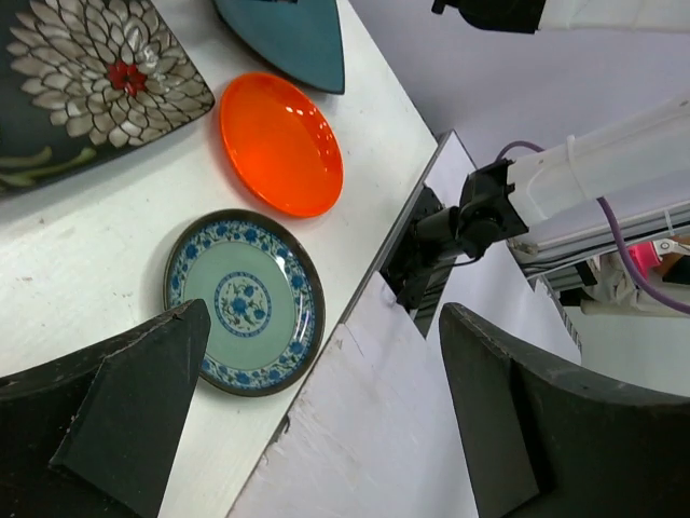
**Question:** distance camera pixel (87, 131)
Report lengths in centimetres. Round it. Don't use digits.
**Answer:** Twenty-eight centimetres

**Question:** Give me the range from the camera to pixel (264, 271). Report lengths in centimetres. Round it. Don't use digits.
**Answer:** Thirty-seven centimetres

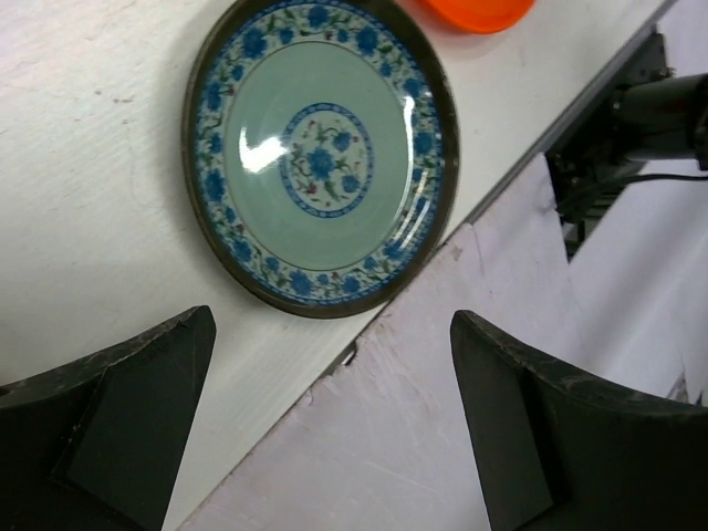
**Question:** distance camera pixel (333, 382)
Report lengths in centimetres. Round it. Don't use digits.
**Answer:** Twenty-four centimetres

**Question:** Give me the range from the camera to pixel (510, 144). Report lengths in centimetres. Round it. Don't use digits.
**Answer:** Twenty-nine centimetres

